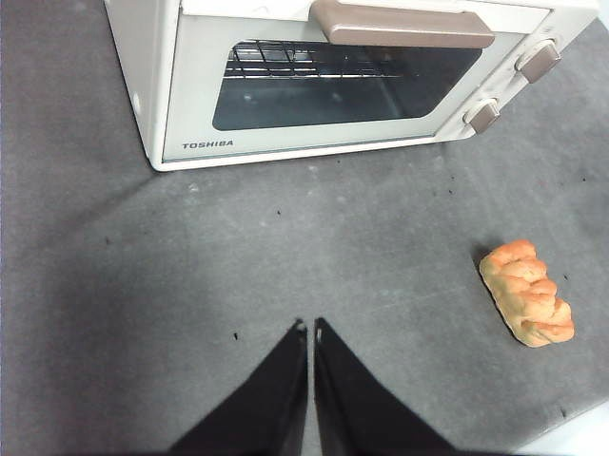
What would you say the width of the golden-orange bread at (538, 317) is?
[1] 15 mm [2] 28 mm [3] 7 mm [4] 56 mm
4
Where along the depth axis is the golden-orange bread at (538, 317), counting from the camera?
[1] 227 mm [2] 72 mm [3] 128 mm [4] 403 mm
4
